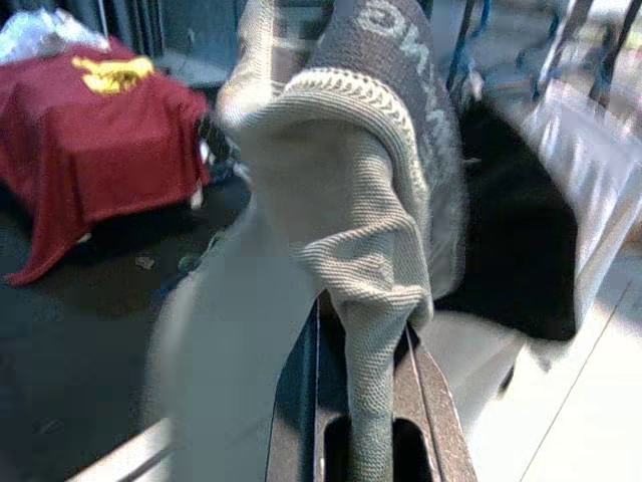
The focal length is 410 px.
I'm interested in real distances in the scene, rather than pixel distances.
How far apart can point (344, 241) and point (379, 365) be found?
2.2 cm

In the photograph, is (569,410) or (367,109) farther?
(569,410)

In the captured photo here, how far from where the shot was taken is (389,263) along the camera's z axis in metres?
0.072

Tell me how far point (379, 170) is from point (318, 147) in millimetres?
15

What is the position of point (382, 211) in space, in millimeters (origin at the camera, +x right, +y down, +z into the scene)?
(11, -5, 73)

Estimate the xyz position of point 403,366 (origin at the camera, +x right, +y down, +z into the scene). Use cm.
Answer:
(1.5, 2.3, 7.3)

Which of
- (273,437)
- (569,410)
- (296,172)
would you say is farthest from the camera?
(569,410)

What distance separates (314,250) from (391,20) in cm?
6.0

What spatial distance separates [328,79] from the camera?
0.079 m

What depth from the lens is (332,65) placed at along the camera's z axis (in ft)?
0.273

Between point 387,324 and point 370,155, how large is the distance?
3.1 cm

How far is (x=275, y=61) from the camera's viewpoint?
111 mm

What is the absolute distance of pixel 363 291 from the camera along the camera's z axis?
0.223 feet

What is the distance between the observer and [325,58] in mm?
86

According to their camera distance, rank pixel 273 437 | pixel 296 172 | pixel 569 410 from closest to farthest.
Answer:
pixel 273 437 → pixel 296 172 → pixel 569 410

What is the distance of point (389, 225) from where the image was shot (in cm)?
7.2

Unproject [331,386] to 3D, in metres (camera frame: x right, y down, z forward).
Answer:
(0.001, 0.025, 0.070)

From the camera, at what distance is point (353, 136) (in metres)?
0.076

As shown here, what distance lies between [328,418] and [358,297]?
2.0 centimetres

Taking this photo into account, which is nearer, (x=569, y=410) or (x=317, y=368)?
(x=317, y=368)

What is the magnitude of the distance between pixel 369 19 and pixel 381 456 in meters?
0.090

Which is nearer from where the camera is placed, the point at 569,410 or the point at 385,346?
the point at 385,346

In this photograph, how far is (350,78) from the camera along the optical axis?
8.0 centimetres
